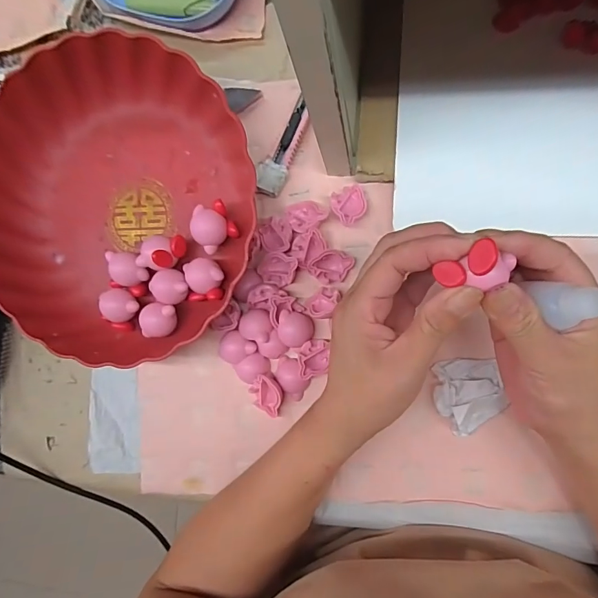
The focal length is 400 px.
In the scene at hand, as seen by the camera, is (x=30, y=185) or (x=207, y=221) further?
(x=30, y=185)

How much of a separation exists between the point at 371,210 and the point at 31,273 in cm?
30.3

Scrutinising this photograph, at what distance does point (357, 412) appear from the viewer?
0.733 feet

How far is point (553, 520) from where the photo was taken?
271 mm

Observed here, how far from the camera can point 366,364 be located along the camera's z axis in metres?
0.214

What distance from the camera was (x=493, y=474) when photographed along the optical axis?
285 millimetres

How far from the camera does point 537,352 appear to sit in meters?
0.200

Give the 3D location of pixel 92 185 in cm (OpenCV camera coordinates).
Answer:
(-18.3, -9.9, 37.3)

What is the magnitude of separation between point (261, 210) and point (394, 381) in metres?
0.205

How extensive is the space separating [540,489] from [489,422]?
0.060m

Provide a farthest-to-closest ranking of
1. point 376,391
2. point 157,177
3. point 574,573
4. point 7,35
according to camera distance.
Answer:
point 7,35 → point 157,177 → point 574,573 → point 376,391

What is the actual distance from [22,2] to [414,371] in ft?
1.690

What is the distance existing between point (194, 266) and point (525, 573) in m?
0.312

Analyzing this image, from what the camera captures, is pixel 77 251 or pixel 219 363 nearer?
pixel 219 363

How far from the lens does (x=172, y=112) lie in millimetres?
354

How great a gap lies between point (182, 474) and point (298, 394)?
4.99 inches

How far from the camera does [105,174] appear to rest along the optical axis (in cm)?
37.1

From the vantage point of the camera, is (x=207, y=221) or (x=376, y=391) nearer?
(x=376, y=391)

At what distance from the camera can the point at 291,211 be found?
1.102ft

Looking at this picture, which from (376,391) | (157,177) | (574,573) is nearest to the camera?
(376,391)

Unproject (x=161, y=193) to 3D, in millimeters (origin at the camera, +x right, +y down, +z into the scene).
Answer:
(-118, -90, 361)

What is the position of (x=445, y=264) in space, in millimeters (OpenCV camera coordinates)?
(75, -17, 200)

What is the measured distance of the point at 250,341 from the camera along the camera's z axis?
0.323 metres
